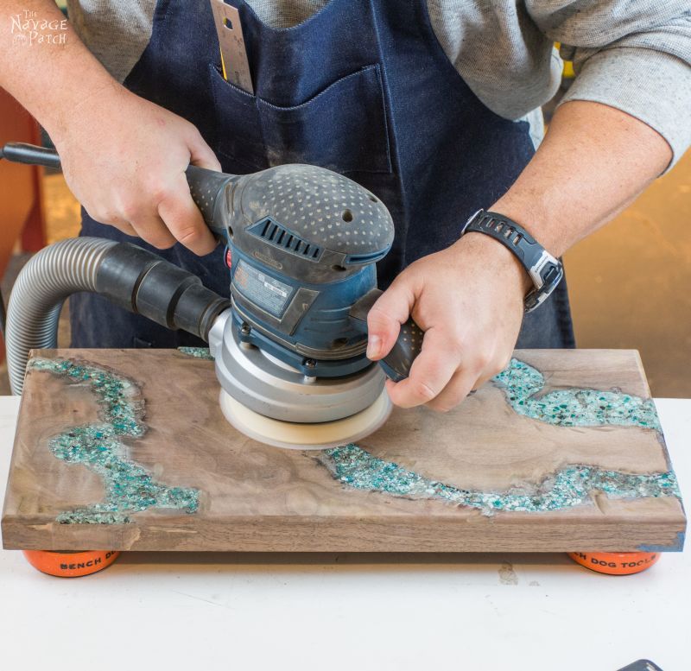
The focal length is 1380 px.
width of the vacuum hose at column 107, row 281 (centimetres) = 5.3
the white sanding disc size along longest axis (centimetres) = 13.1
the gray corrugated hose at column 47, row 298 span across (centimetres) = 4.9
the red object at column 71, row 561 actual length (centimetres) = 7.1
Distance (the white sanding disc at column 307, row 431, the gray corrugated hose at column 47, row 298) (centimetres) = 31.6
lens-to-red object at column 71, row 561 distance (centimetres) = 110.6
